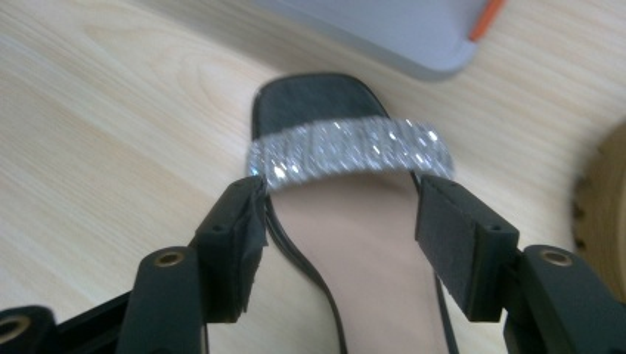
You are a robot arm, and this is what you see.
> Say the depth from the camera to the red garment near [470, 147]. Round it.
The camera can't see the red garment from here.
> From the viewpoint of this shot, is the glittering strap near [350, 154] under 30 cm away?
yep
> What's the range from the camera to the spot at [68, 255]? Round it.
About 18 cm from the camera.
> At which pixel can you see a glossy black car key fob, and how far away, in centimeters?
The camera can't see the glossy black car key fob from here.
